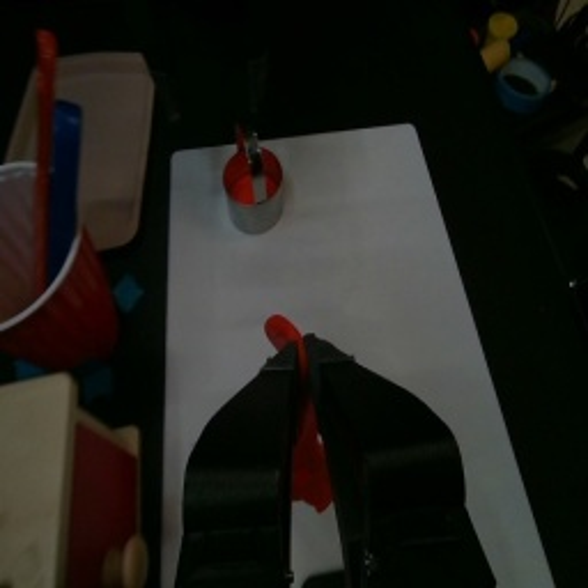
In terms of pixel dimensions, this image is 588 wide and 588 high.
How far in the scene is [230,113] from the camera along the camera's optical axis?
447 millimetres

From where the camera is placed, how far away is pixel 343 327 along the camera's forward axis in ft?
1.108

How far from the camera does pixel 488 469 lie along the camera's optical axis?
290 millimetres

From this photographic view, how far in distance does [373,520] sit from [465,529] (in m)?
0.017

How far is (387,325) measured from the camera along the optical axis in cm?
33.7

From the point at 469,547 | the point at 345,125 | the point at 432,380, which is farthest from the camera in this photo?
the point at 345,125

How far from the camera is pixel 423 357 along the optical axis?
1.070ft

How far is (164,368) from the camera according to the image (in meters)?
0.326

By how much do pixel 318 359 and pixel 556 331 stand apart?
12.64 inches

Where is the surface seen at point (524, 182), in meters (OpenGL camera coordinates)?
(0.260, 0.095, -0.400)

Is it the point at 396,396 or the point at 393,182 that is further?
the point at 393,182

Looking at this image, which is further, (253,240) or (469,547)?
(253,240)

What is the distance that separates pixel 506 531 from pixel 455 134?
32.2cm

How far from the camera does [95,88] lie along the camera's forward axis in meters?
0.470

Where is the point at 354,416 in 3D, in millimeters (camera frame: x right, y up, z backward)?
(14, -21, -84)

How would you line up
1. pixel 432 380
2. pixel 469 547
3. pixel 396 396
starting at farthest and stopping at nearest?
pixel 432 380
pixel 396 396
pixel 469 547

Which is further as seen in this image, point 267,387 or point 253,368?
point 253,368

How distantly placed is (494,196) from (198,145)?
341 millimetres

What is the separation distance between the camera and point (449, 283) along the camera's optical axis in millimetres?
351

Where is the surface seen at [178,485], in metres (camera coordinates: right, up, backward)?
(-0.094, -0.116, -0.290)

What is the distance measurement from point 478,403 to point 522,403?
0.126ft

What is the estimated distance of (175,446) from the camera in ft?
0.987

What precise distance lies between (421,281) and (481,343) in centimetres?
6.9
